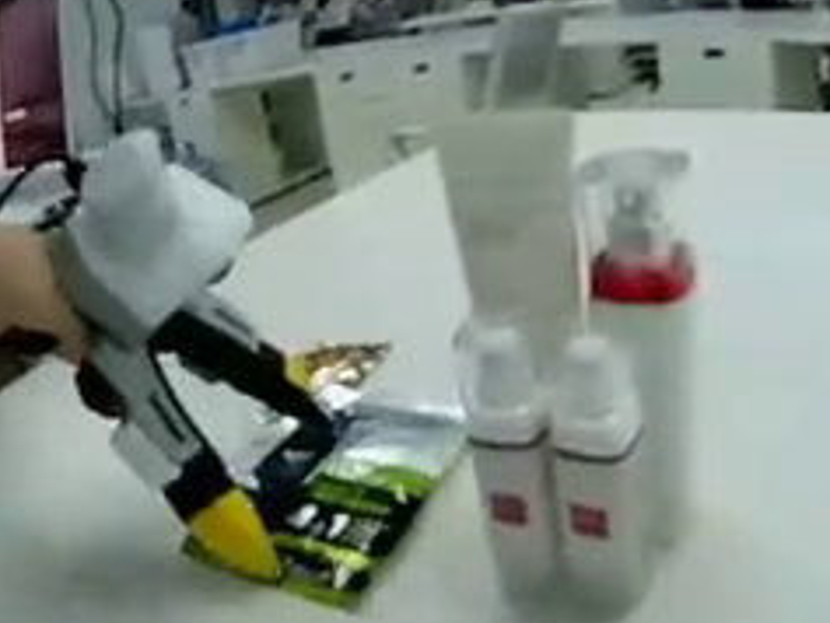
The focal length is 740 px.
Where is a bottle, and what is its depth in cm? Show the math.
Pixel: (597, 407)
Opposite edges: (554, 478), (641, 471)
Apparent span = √((641 - 554)² + (478 - 471)²) = 87 px
Real span ≈ 3.1 cm
Distance from the camera = focal length × real span / apparent span = 740 × 3.1 / 87 = 26.4 cm
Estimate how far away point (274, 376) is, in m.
0.39
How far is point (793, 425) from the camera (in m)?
0.37
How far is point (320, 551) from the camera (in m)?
0.33
